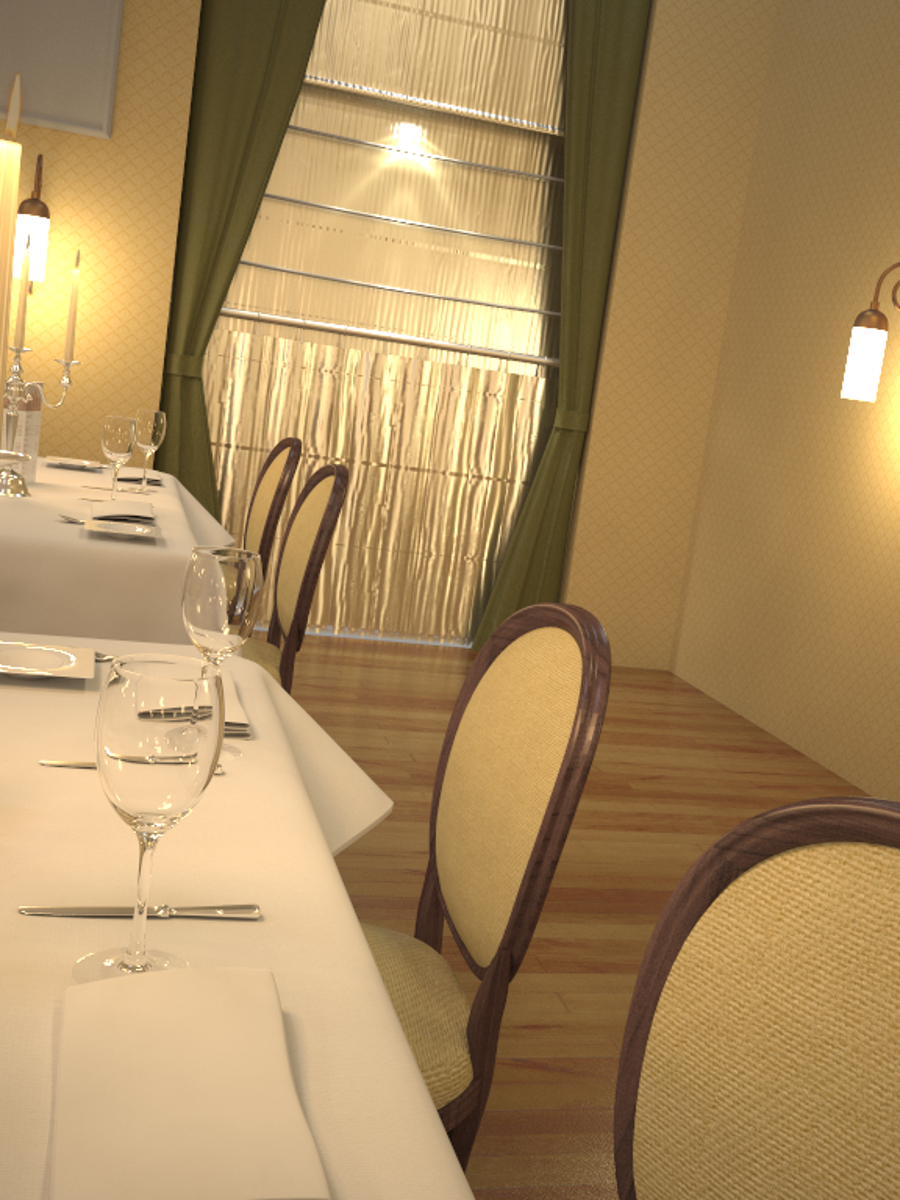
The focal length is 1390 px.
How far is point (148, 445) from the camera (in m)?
3.92
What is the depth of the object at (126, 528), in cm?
303.5
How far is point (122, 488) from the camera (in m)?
3.87
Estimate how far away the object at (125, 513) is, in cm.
333.6
